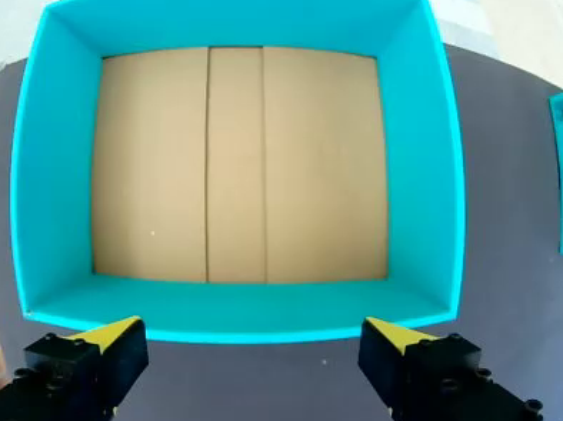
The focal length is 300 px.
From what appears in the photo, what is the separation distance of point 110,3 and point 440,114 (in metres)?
0.320

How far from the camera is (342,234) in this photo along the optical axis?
0.342 meters

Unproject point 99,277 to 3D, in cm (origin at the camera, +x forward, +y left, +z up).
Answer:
(30.1, 21.1, -8.0)

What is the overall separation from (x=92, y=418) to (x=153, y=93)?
13.44 inches

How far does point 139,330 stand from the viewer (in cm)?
9.5

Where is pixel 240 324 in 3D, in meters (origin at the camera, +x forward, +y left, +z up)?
(0.214, 0.029, -0.086)

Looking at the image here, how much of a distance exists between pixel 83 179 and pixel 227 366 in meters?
0.284

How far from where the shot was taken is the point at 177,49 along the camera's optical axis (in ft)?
1.039

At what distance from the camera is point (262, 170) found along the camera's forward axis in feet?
1.087

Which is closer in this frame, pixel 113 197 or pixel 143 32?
pixel 143 32

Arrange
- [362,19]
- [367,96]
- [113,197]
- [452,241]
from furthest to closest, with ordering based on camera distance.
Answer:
[367,96] > [113,197] > [362,19] > [452,241]

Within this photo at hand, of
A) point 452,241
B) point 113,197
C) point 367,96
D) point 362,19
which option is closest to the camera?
point 452,241

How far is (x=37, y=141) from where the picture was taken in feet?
0.668

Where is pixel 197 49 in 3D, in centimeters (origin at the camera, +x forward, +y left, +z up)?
(31.9, 9.8, 19.6)

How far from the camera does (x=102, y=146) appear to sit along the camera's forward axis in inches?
12.25

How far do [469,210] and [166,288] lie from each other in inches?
15.66

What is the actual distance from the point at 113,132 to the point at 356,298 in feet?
1.073

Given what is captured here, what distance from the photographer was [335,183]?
13.39 inches

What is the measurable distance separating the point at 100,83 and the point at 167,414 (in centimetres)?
45.3

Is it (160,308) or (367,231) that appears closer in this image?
(160,308)

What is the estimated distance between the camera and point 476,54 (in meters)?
0.368

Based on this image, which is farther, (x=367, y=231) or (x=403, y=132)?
(x=367, y=231)

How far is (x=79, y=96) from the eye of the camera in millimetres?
268
